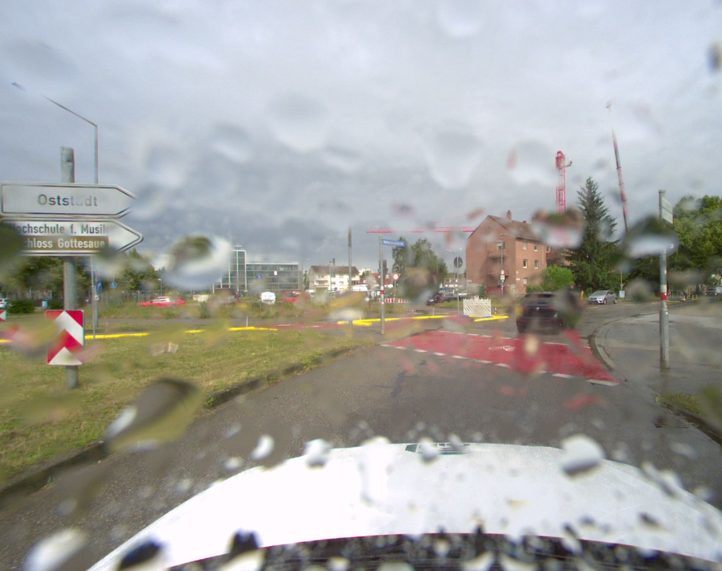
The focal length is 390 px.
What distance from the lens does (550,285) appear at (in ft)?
175

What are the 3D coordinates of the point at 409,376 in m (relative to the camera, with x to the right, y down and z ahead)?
(0.92, 1.62, 7.07)

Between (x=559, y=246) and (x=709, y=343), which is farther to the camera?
(x=559, y=246)

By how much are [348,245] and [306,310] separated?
11325 mm

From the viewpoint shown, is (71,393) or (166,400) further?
(71,393)

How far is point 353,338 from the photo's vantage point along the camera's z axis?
41.9 feet

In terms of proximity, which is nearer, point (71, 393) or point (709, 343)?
point (71, 393)

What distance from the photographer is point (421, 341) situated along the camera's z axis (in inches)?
484

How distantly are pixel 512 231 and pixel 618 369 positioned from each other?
5239cm

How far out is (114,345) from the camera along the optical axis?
6.79 metres

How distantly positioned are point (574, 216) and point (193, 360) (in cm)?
5887

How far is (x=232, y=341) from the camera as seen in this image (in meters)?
12.4

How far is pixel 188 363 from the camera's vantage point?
8.47m

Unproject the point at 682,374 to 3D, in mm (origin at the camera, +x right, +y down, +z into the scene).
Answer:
(5863, 1594, 6241)

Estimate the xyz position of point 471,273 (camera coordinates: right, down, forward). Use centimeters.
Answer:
(1809, -190, 6133)

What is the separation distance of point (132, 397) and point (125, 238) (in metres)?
2.22

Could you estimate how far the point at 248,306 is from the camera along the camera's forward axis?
29.0 metres

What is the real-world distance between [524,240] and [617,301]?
20.6 meters

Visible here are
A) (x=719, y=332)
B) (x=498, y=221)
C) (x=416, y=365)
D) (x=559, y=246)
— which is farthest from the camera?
(x=559, y=246)

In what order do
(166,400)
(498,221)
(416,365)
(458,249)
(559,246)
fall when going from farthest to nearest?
(559,246), (498,221), (458,249), (416,365), (166,400)

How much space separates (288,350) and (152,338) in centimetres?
585

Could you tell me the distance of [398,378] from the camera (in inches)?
273

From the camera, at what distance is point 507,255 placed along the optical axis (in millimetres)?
55574
